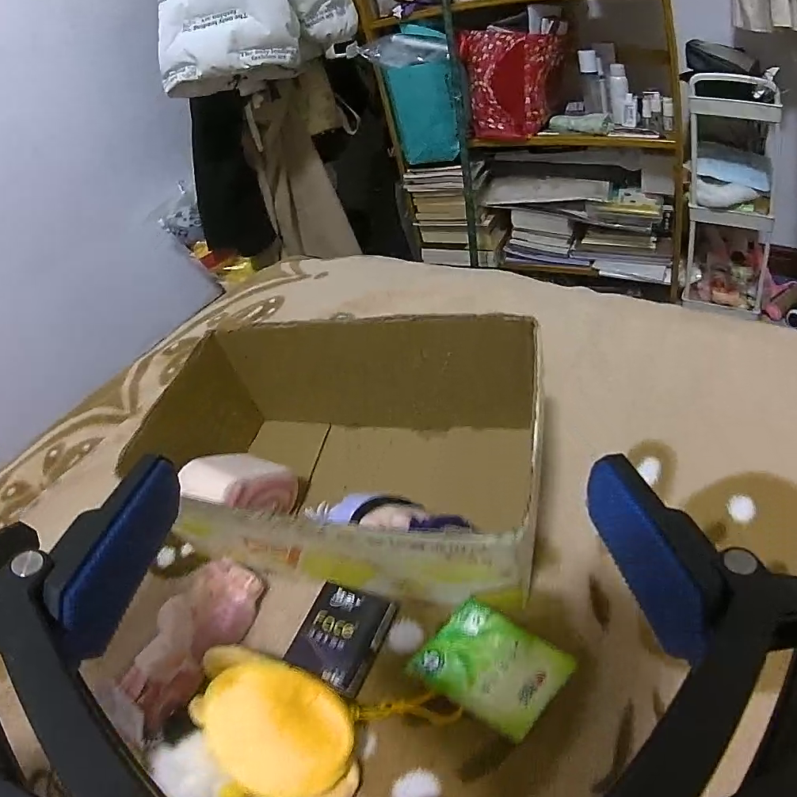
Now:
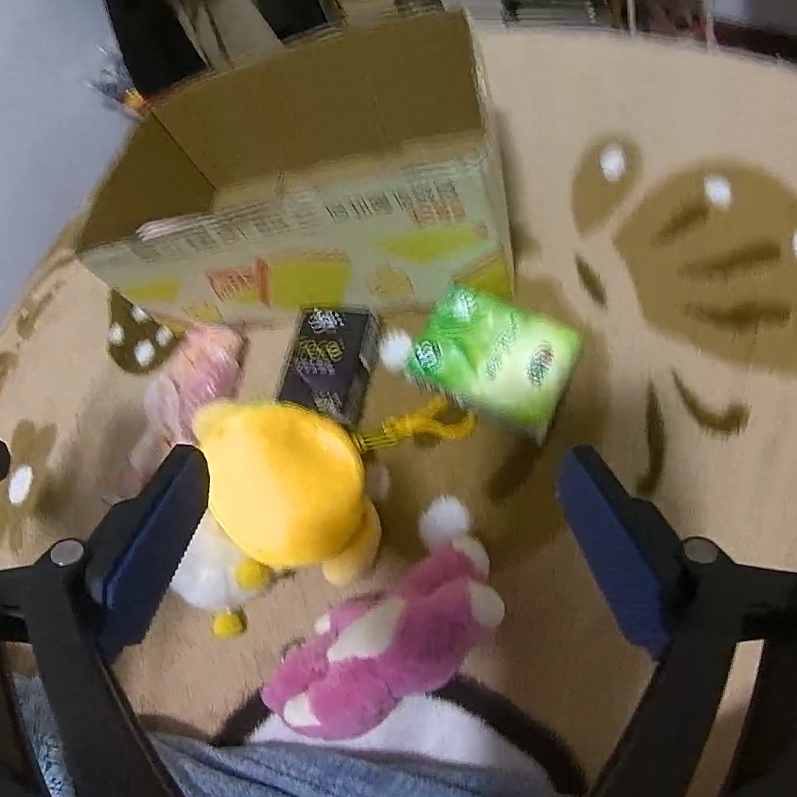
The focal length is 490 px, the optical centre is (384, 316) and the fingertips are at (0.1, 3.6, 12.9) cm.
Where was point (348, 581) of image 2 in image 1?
out of view
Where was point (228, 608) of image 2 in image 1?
out of view
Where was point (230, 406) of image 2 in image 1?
[241, 654]
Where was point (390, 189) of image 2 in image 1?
[428, 540]
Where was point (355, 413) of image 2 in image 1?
[356, 686]
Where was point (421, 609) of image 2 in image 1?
out of view
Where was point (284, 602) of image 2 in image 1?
out of view
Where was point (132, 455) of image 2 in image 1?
[139, 658]
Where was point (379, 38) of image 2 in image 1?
[446, 331]
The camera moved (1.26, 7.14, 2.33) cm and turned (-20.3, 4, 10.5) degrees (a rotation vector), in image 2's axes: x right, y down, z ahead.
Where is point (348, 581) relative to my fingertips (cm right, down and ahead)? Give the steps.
In image 1: out of view, so can't triangulate
Estimated depth ≈ 21.0 cm
Right of the camera ≈ -1.7 cm
Down from the camera ≈ 12.7 cm
From the fingertips = (right, down, depth) − fingertips = (-1.7, 12.7, 21.0) − (0.1, 3.6, 12.9) = (-1.8, 9.1, 8.1) cm
Between the fingers? no
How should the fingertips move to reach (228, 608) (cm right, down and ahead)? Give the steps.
In image 1: out of view, so can't triangulate
Estimated depth ≈ 21.1 cm
Right of the camera ≈ -8.0 cm
Down from the camera ≈ 15.0 cm
From the fingertips = (right, down, depth) − fingertips = (-8.0, 15.0, 21.1) − (0.1, 3.6, 12.9) = (-8.1, 11.4, 8.2) cm
Between the fingers? no
